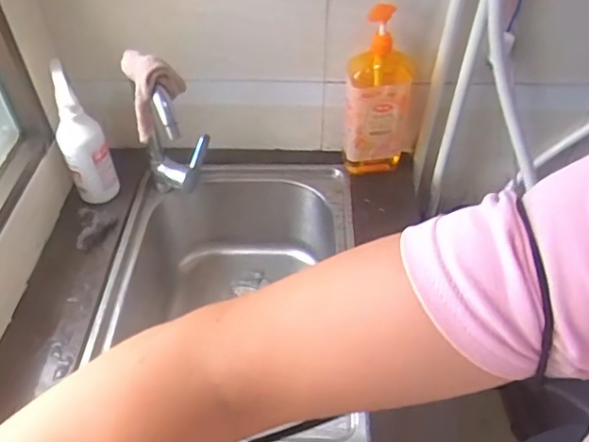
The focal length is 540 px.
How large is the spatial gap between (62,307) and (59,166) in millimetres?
250

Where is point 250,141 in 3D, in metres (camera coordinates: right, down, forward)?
(-0.084, -0.151, 1.018)

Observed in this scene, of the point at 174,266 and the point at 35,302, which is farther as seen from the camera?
the point at 174,266

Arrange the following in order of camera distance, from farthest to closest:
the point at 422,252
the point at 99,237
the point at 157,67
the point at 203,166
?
the point at 203,166 → the point at 99,237 → the point at 157,67 → the point at 422,252

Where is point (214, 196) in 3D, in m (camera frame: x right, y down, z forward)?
(-0.151, -0.046, 1.009)

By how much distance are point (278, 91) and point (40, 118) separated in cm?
39.9

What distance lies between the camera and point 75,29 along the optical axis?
85.2 centimetres

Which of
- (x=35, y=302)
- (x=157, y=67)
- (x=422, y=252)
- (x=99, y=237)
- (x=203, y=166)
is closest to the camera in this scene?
(x=422, y=252)

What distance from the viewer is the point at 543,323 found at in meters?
0.197

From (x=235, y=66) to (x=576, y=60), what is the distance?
56.6cm

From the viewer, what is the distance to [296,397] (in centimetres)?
22.6

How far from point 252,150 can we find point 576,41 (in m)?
0.572

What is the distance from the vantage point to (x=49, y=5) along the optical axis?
81.4cm

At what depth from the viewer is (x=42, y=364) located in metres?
0.717

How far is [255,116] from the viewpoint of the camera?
992 millimetres

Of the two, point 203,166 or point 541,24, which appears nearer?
point 541,24

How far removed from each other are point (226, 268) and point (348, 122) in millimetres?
413

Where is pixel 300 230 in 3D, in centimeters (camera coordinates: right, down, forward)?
(1.2, 1.9, 106.7)

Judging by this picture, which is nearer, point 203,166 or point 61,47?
point 61,47

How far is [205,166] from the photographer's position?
997mm

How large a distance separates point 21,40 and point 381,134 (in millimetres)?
609

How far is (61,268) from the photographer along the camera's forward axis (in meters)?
0.805

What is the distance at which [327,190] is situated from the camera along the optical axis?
3.236ft
